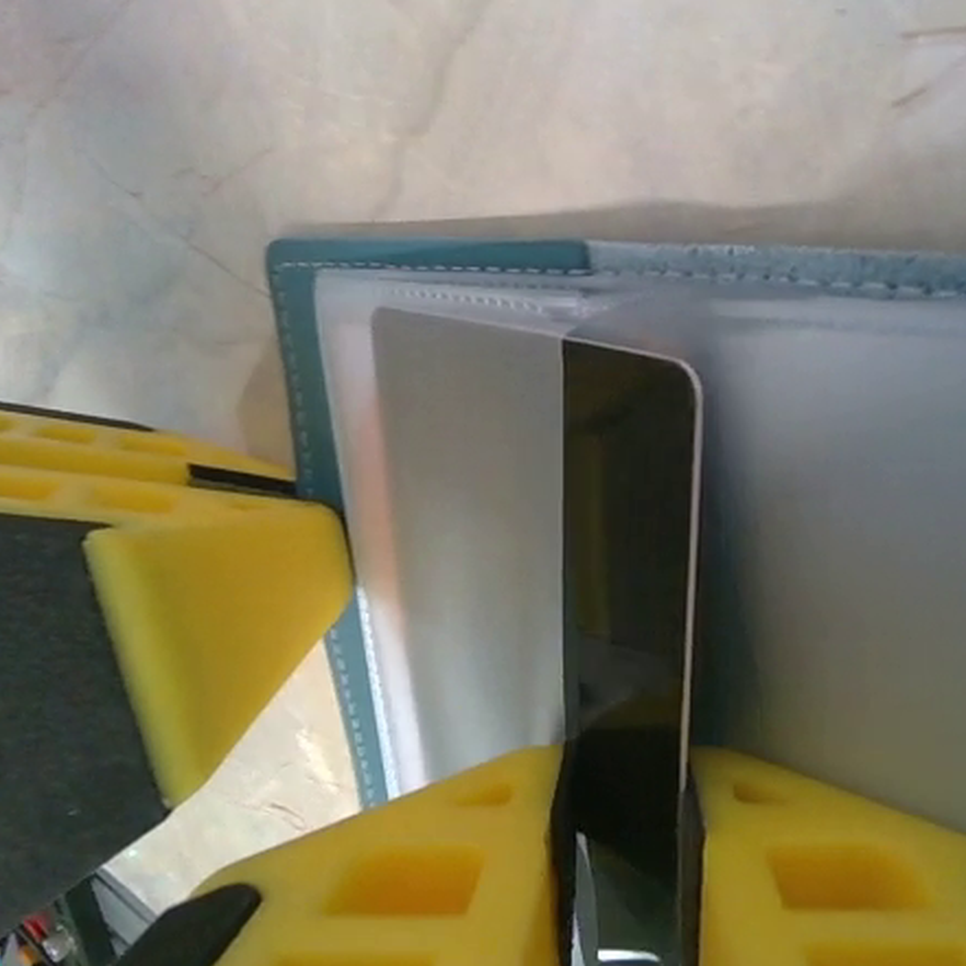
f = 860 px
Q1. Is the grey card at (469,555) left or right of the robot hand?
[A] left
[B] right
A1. [A] left

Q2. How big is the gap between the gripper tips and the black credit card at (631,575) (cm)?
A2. 2.6 cm

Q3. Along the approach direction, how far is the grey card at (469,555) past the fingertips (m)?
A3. 0.029 m

